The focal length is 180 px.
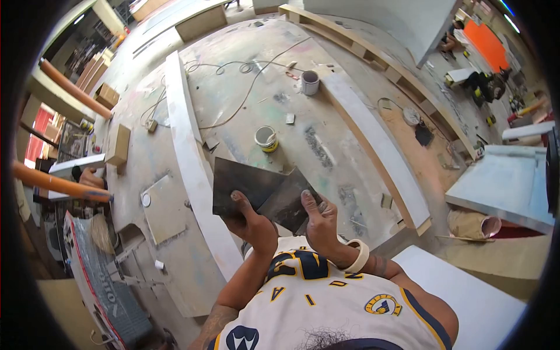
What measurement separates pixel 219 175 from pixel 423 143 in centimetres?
196.8

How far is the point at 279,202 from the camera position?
33.5 centimetres

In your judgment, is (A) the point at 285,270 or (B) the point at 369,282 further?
(A) the point at 285,270

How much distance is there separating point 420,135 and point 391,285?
183.7 cm

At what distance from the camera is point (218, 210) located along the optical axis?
29.1cm

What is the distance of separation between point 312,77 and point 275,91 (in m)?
0.403

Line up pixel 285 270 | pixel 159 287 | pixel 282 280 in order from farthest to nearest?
pixel 159 287
pixel 285 270
pixel 282 280

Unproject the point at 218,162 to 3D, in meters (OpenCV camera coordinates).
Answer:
(-0.111, -0.017, 0.277)

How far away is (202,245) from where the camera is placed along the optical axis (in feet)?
4.187

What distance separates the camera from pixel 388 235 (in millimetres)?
1266

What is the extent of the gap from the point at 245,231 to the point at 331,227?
16.2 centimetres

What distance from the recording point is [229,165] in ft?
0.939

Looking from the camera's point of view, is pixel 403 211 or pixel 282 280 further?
pixel 403 211

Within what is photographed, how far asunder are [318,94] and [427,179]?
138.9cm

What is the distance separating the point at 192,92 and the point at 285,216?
1938 millimetres

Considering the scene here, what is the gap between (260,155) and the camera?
1476mm

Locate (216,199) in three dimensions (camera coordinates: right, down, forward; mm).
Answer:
(-120, 46, 285)

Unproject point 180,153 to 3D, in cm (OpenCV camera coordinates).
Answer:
(-79.7, -13.9, 115.9)

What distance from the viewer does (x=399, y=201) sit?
48.80 inches

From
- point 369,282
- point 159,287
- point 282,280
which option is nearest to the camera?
point 369,282

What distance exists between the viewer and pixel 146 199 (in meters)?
1.399

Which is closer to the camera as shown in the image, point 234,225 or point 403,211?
point 234,225

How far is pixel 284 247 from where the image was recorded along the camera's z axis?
524mm
